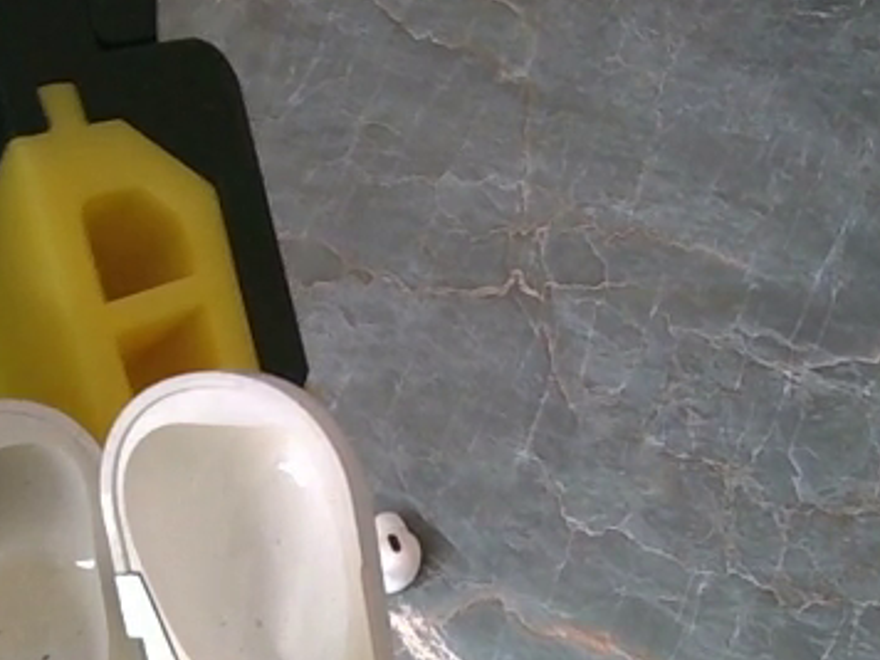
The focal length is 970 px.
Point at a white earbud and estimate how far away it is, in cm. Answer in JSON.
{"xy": [406, 564], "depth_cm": 29.2}
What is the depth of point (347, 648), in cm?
8.1
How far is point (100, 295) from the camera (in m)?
0.09
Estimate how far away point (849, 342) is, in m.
0.24
